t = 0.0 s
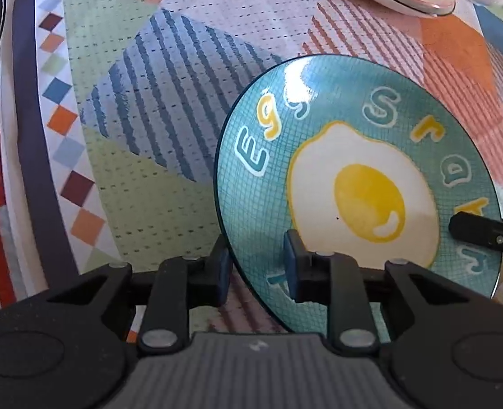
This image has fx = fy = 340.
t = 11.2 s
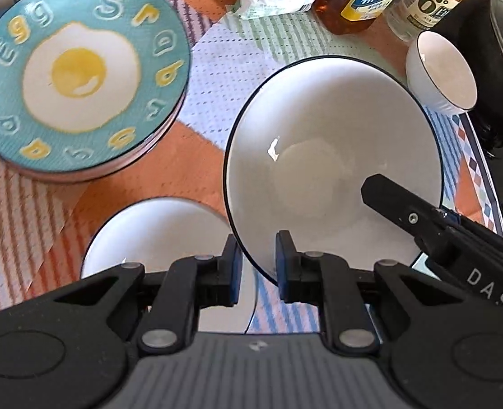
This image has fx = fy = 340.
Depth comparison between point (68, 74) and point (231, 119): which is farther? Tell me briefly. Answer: Farther: point (231, 119)
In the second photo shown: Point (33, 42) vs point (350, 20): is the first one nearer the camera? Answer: Yes
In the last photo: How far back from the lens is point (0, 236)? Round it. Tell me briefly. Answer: Approximately 23 centimetres.
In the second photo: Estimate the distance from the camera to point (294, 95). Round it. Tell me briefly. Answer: About 16 centimetres.
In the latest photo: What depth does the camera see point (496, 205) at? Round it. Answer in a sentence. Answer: Its depth is about 41 centimetres.
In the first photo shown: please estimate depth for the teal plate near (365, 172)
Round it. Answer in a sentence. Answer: The depth is 20 centimetres.
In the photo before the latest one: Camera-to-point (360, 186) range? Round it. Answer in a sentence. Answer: That's 19 centimetres.
